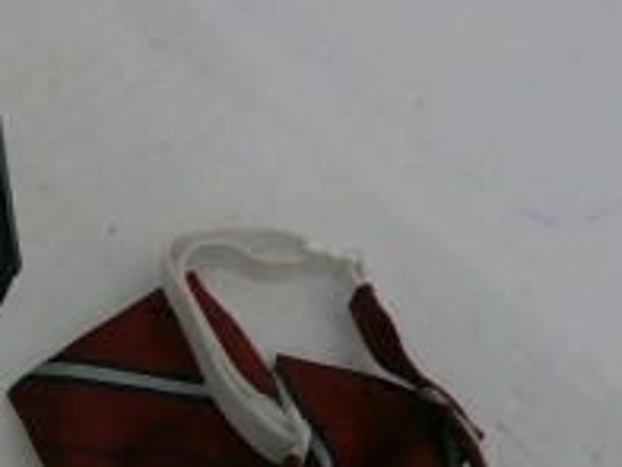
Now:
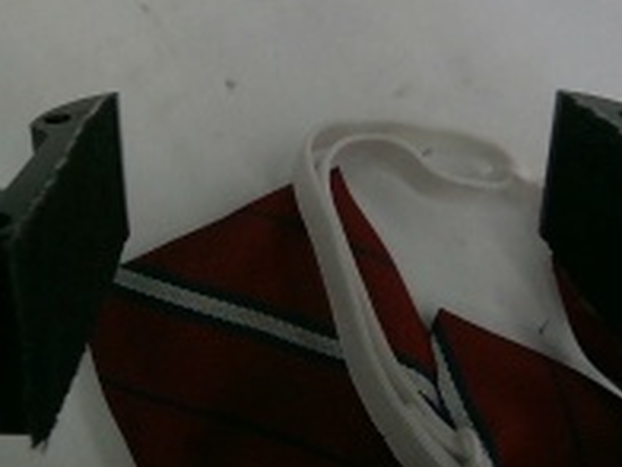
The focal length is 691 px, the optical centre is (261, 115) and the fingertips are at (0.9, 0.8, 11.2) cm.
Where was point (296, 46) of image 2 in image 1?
[156, 197]
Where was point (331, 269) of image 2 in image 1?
[192, 330]
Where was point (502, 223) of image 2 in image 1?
[314, 291]
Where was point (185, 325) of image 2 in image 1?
[92, 392]
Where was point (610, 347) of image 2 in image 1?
[389, 348]
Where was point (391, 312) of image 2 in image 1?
[240, 357]
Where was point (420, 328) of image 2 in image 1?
[264, 369]
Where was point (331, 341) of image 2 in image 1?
[201, 386]
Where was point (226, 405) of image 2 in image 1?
[130, 443]
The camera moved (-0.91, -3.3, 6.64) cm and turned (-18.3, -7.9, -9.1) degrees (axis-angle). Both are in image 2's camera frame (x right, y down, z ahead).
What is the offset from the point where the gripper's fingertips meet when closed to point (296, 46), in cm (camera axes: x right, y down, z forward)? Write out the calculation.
Same point in image 1: (156, 197)
Lens distortion: small
Without the rotation = (156, 197) rotated by (18.3, 7.9, 9.1) degrees = (258, -35)
Disparity in y = -35 - 46 = -81 px
Pixels from centre = -35 - 115 = -150 px
Depth = (focal length * move down - pixels from centre * move ahead) / disparity = (691 * (-3.3) - (-150) * 6.64) / (-81) = (-2280.3 - (-996)) / (-81) = -1284.3 / (-81) = 15.9 cm
Right of the camera = (x - centre x) * depth / focal length = (296 - 261) * 15.9 / 691 = 0.8 cm
Down from the camera = (y - centre y) * depth / focal length = (46 - 115) * 15.9 / 691 = -1.6 cm
Offset = (right, down, depth) - fingertips = (0.8, -1.6, 15.9) - (0.9, 0.8, 11.2) = (-0.1, -2.4, 4.7) cm
Would closing now pinch that exact spot? no
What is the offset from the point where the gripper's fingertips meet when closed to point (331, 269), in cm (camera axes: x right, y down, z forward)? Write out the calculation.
Same point in image 1: (192, 330)
Lens distortion: small
Without the rotation = (192, 330) rotated by (18.3, 7.9, 9.1) degrees = (274, 97)
Disparity in y = 97 - 269 = -172 px
Pixels from centre = 97 - 115 = -18 px
Depth = (focal length * move down - pixels from centre * move ahead) / disparity = (691 * (-3.3) - (-18) * 6.64) / (-172) = (-2280.3 - (-119.52)) / (-172) = -2160.78 / (-172) = 12.6 cm
Right of the camera = (x - centre x) * depth / focal length = (331 - 261) * 12.6 / 691 = 1.3 cm
Down from the camera = (y - centre y) * depth / focal length = (269 - 115) * 12.6 / 691 = 2.8 cm
Offset = (right, down, depth) - fingertips = (1.3, 2.8, 12.6) - (0.9, 0.8, 11.2) = (0.4, 2.0, 1.4) cm
Would closing now pinch that exact spot? no
